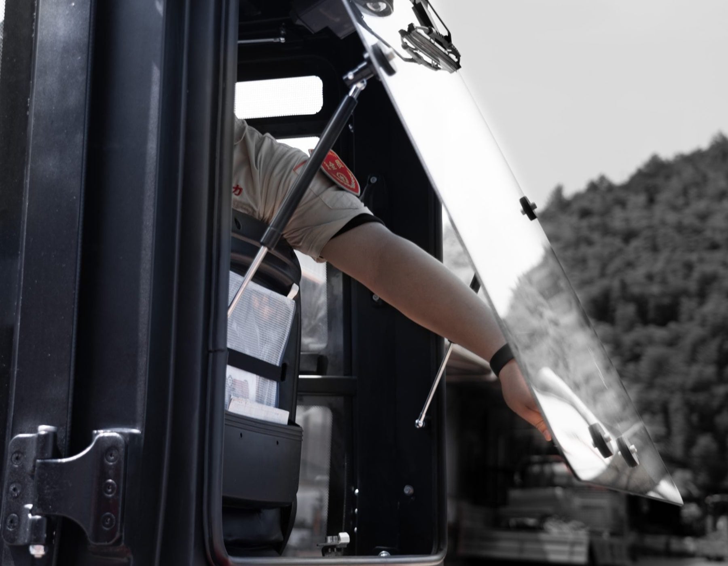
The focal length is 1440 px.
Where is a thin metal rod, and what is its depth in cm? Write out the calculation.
Pixel: (300, 184)
Opposite edges: (228, 317), (363, 79)
Apparent size = sqrt((363 - 228)^2 + (317 - 79)^2) = 274 px
Physical size ≈ 45.7 cm
Distance from the camera = focal length * physical size / apparent size = 1440 * 45.7 / 274 = 240.2 cm
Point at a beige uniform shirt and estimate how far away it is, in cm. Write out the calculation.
Pixel: (276, 181)
Opposite edges: (235, 148), (337, 231)
Apparent size = sqrt((337 - 235)^2 + (231 - 148)^2) = 132 px
Physical size ≈ 25.4 cm
Distance from the camera = focal length * physical size / apparent size = 1440 * 25.4 / 132 = 277.1 cm
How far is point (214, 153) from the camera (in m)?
2.182
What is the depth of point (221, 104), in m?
2.196
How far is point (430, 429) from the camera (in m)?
3.178
